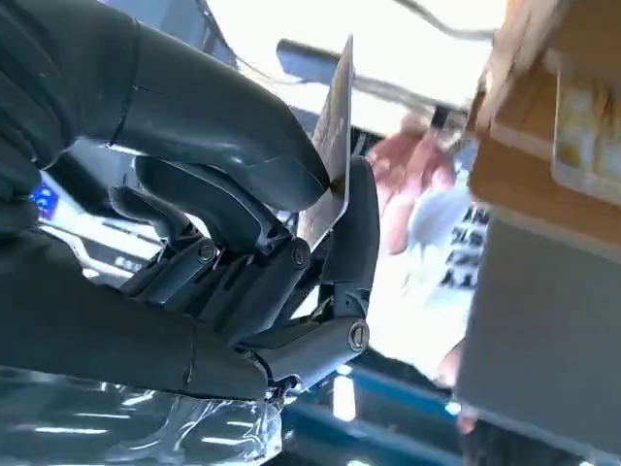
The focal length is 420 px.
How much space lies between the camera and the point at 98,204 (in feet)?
3.523

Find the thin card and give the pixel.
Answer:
(334, 146)

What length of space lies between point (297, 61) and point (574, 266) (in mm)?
310

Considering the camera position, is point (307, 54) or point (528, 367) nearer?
point (528, 367)

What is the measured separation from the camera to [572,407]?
0.857 ft

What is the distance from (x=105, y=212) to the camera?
1.084 m

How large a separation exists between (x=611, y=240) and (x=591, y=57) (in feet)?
0.289

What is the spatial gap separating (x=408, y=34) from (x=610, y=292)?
244 millimetres

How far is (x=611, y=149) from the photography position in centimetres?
10.2

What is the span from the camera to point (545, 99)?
0.135 metres

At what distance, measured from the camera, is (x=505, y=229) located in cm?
29.9

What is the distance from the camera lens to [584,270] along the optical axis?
29.2 centimetres

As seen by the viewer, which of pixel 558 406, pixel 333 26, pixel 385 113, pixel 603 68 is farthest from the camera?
pixel 385 113

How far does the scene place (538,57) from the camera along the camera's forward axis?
0.370 ft

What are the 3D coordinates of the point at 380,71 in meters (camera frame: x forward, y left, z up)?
(0.398, -0.067, 0.154)

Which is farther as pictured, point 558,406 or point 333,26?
point 333,26

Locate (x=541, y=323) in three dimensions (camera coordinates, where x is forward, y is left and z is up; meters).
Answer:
(0.278, -0.159, -0.062)

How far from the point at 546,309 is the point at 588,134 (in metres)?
0.216
